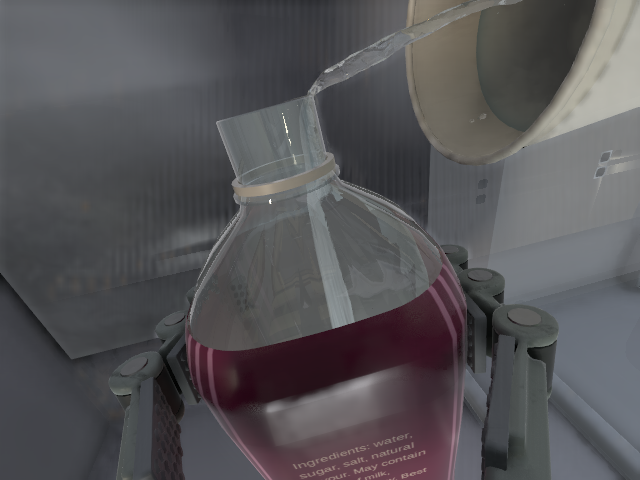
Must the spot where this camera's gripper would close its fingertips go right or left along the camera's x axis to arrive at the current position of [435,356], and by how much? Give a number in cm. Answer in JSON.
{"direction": "right", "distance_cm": 2.5}

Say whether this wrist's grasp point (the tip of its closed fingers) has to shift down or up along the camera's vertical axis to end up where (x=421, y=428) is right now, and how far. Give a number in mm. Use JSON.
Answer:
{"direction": "down", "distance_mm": 36}

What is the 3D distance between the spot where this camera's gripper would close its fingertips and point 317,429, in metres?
0.08

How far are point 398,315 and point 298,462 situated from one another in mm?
55

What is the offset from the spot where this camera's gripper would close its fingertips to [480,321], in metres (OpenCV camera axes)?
(0.043, 0.005, -0.064)

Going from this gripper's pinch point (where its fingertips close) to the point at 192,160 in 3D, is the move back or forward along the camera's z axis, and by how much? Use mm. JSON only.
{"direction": "forward", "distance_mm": 85}

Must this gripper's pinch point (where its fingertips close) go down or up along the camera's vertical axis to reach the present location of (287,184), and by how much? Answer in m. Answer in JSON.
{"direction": "up", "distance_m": 0.033}

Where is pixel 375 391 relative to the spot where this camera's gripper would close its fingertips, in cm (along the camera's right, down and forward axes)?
(1.1, 2.0, -7.5)

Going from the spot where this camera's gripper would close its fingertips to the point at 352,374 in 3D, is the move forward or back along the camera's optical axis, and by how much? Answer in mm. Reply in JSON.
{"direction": "back", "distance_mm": 78}

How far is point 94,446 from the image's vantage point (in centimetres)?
31.2

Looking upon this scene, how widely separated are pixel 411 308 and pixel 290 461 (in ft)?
0.19

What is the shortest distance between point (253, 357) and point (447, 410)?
0.06 meters

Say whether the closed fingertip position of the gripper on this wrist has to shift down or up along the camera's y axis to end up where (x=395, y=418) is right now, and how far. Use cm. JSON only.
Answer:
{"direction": "down", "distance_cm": 3.1}

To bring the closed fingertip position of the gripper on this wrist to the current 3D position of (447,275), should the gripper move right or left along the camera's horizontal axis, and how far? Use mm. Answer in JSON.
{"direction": "right", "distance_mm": 31}

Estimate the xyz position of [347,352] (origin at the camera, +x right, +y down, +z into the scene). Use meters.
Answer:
(0.007, 0.027, 0.069)

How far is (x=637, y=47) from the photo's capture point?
5.9 centimetres

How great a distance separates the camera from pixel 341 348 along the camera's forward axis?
6.9cm

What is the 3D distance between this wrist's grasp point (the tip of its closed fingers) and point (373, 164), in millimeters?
155

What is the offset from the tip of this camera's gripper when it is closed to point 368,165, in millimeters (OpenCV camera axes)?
(41, -87, 118)

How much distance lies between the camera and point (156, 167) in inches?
9.08
